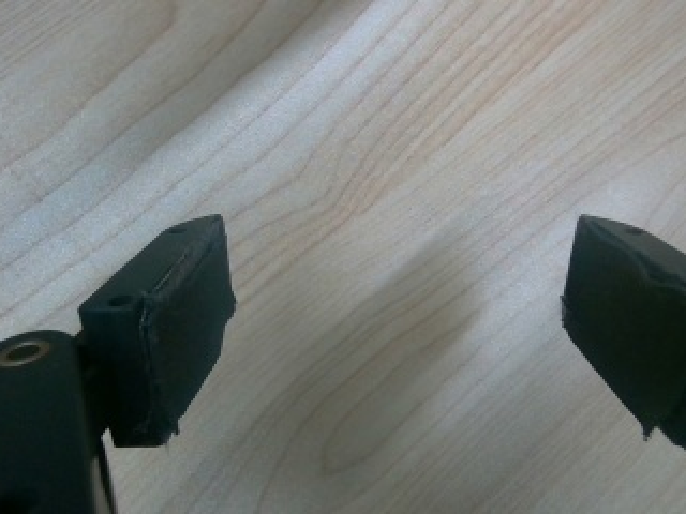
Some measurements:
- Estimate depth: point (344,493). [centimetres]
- Around 12.0 centimetres
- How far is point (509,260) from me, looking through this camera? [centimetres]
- Around 12.8 centimetres
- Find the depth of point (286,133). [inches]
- Around 5.0 inches
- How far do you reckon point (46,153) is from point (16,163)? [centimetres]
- Around 0.8 centimetres
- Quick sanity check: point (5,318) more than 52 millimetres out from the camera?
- Yep
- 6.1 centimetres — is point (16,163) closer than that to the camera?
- Nope
